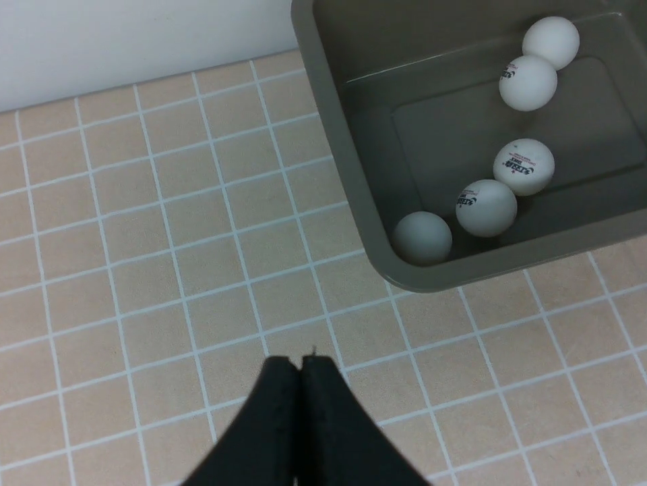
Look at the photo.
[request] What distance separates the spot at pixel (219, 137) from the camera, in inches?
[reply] 18.7in
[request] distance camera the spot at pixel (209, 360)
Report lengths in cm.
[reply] 41.6cm
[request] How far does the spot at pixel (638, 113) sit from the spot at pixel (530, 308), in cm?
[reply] 17.9cm
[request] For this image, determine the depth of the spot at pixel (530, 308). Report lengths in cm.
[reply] 43.3cm
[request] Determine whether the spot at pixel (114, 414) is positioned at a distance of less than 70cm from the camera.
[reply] yes
